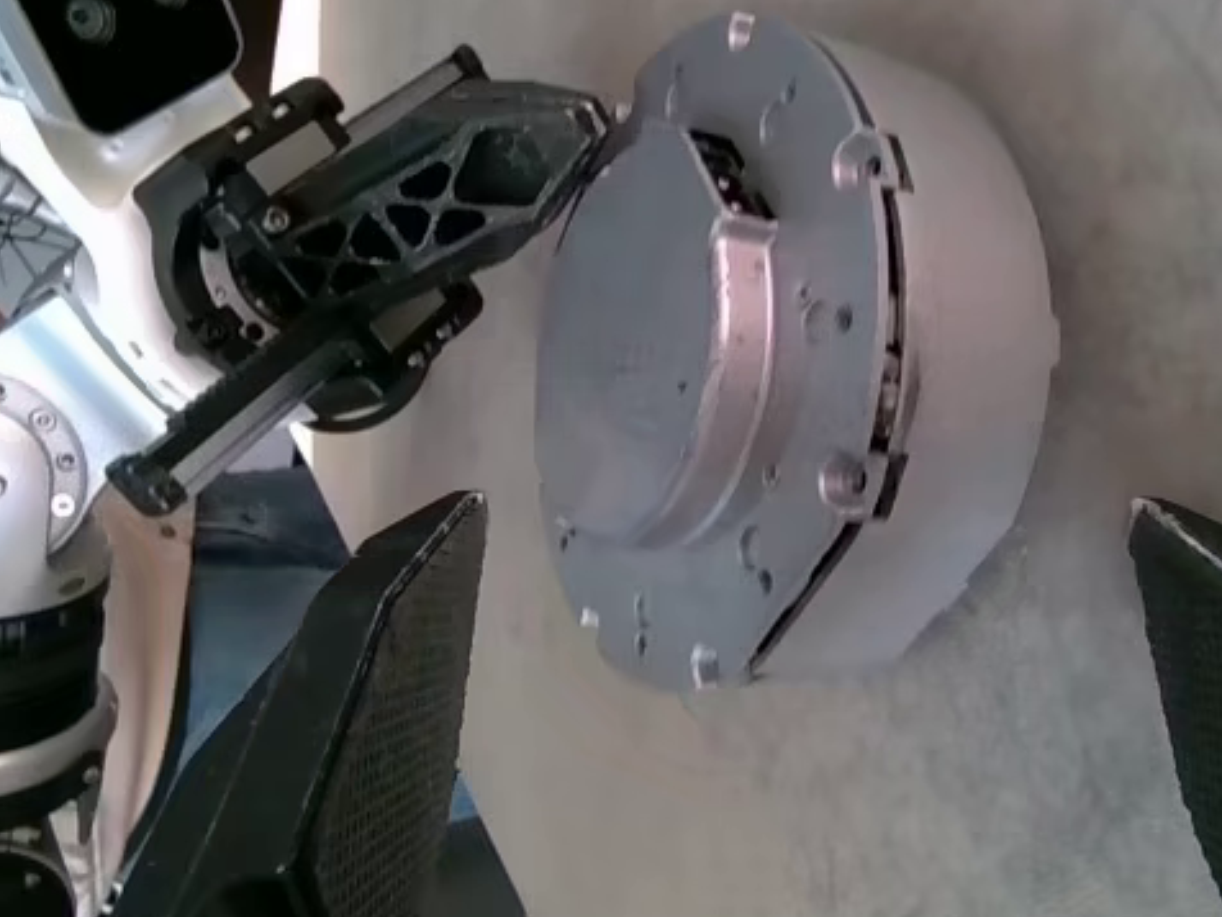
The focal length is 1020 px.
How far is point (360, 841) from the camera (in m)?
0.066
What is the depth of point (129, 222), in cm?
19.4
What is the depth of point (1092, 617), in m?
0.114
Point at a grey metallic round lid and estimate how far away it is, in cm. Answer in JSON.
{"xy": [699, 368], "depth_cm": 11.1}
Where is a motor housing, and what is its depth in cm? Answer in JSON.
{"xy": [971, 306], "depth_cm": 9.9}
